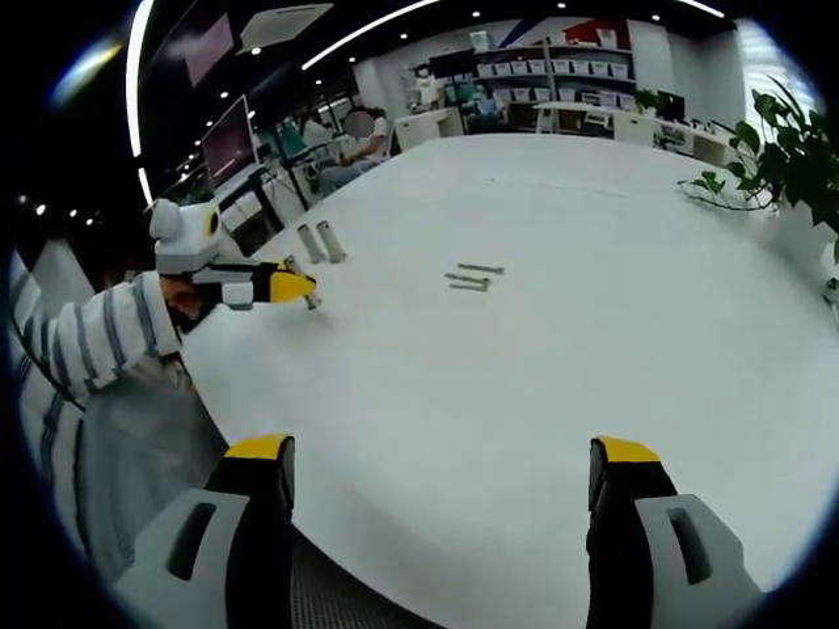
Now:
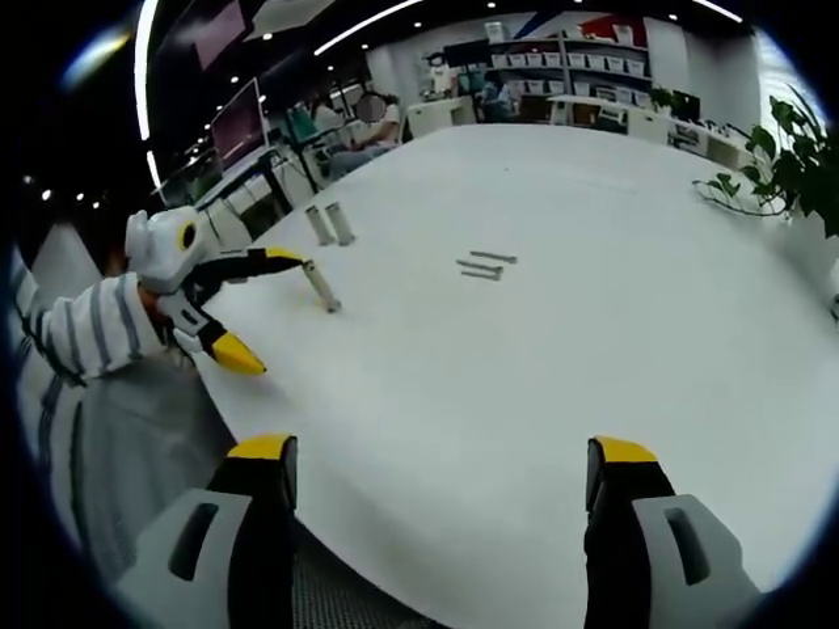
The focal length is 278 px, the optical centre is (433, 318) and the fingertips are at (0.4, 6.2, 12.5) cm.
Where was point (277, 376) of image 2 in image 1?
[274, 390]
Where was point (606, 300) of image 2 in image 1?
[595, 306]
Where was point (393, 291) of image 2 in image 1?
[385, 306]
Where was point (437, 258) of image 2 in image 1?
[427, 272]
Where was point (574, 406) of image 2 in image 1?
[568, 411]
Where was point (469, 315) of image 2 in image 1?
[460, 326]
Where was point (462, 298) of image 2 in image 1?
[453, 310]
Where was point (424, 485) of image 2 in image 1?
[419, 490]
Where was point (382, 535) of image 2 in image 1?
[381, 538]
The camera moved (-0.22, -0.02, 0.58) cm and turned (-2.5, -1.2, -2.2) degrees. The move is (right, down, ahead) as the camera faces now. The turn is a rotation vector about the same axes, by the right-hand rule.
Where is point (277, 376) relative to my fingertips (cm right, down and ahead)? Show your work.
Same point in image 1: (274, 390)
Lens distortion: too large to triangulate
Depth by eye ≈ 24.2 cm
Right of the camera ≈ -15.6 cm
Down from the camera ≈ 5.8 cm
From the fingertips = (right, down, depth) − fingertips = (-15.6, 5.8, 24.2) − (0.4, 6.2, 12.5) = (-16.0, -0.4, 11.7) cm
Would the fingertips close on that exact spot? no
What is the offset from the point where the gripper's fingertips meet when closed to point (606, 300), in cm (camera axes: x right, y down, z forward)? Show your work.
Same point in image 1: (595, 306)
Lens distortion: too large to triangulate
Depth by eye ≈ 21.6 cm
Right of the camera ≈ 15.6 cm
Down from the camera ≈ -1.6 cm
From the fingertips = (right, down, depth) − fingertips = (15.6, -1.6, 21.6) − (0.4, 6.2, 12.5) = (15.2, -7.8, 9.1) cm
Would the fingertips close on that exact spot? no
